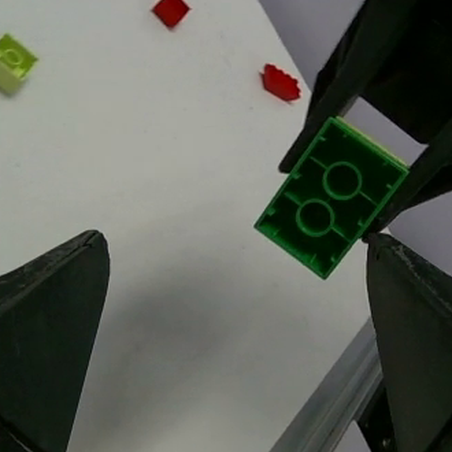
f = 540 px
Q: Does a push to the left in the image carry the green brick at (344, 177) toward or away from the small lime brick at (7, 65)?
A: Toward
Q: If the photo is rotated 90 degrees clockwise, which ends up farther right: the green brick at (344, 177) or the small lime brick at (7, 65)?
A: The small lime brick
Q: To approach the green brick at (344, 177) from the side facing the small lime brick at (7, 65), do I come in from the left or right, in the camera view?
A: Left
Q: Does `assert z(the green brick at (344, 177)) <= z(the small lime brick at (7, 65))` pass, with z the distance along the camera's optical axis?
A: Yes
